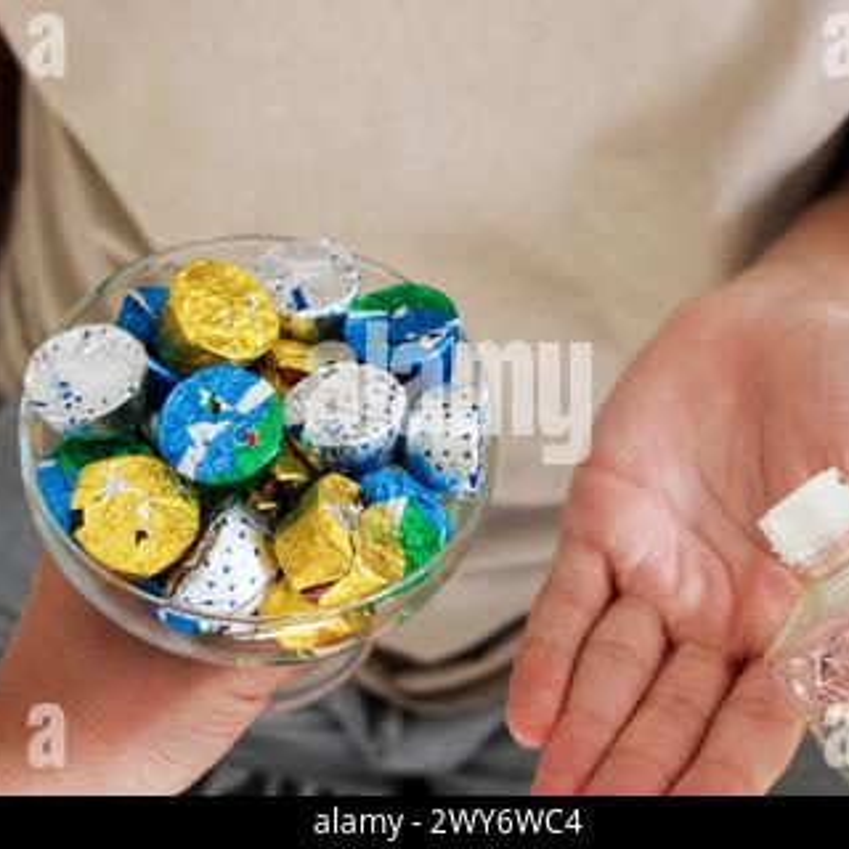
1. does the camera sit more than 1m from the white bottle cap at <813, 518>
No
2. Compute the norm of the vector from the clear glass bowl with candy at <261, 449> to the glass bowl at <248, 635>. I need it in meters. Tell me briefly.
It's about 0.048m.
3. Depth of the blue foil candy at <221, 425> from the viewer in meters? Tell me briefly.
I'd say 0.518m.
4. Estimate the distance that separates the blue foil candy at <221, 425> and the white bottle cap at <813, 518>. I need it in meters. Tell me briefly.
~0.150m
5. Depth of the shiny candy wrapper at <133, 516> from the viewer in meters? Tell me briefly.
Estimated at 0.511m.
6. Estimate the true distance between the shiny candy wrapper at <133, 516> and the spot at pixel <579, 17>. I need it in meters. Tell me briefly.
Best guess: 0.199m.
